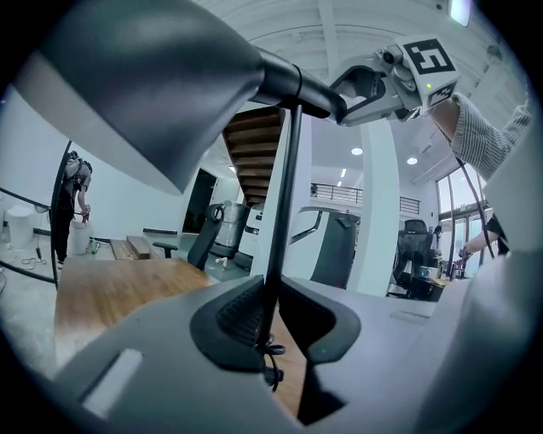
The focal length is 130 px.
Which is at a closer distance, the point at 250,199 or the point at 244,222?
the point at 244,222

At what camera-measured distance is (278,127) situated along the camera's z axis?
1907mm

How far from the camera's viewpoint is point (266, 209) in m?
1.228

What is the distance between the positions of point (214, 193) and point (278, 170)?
3.476 meters

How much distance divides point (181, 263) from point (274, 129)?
7.417 feet

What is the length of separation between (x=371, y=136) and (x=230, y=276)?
2.215m

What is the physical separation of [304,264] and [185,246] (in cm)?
241.7

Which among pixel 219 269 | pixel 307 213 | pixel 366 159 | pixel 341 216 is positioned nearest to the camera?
pixel 366 159

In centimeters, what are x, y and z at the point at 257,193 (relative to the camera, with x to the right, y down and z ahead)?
(-36.7, -60.5, 320.6)

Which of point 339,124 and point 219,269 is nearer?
point 339,124

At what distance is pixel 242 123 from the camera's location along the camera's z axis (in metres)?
1.941

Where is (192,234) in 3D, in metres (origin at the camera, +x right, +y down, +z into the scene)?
(-2.408, 0.525, 3.554)

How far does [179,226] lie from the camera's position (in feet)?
10.270

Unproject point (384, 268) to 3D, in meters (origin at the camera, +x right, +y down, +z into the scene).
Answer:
(0.719, 0.332, 0.638)

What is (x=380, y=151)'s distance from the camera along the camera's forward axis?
2.425ft

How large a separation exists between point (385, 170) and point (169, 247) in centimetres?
197.4

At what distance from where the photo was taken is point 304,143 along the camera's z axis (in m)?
2.171

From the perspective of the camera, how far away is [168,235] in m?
2.744

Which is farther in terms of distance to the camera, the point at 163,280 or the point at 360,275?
the point at 360,275

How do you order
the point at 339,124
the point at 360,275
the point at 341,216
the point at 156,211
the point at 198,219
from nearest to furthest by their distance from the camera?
the point at 339,124, the point at 360,275, the point at 341,216, the point at 156,211, the point at 198,219

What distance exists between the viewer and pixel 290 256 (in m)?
1.358

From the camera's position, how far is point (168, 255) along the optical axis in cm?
108.0

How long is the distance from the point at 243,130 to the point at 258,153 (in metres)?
0.550
